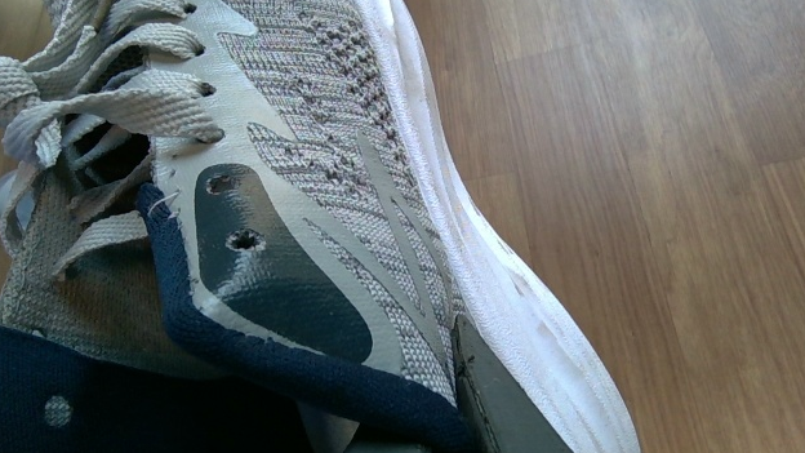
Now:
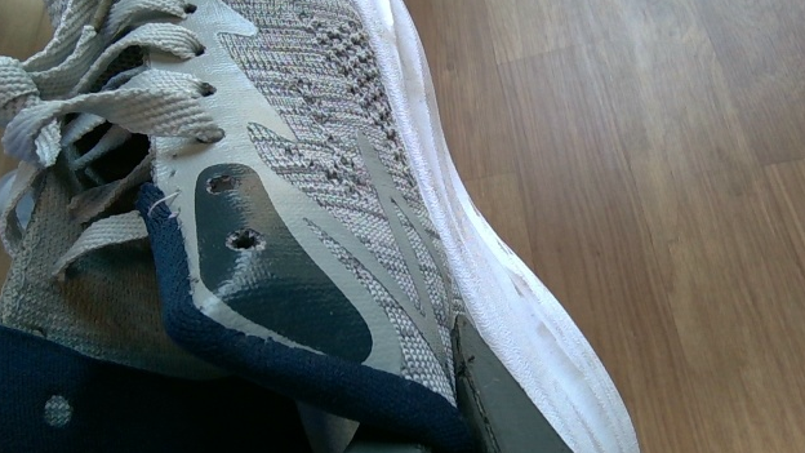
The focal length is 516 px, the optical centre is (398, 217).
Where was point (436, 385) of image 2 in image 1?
on the gripper
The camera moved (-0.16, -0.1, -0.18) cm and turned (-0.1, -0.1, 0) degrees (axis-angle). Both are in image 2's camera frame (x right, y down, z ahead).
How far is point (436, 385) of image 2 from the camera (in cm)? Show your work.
Same point in image 1: it moves with the camera, so can't triangulate
Estimated depth ≈ 7.6 cm
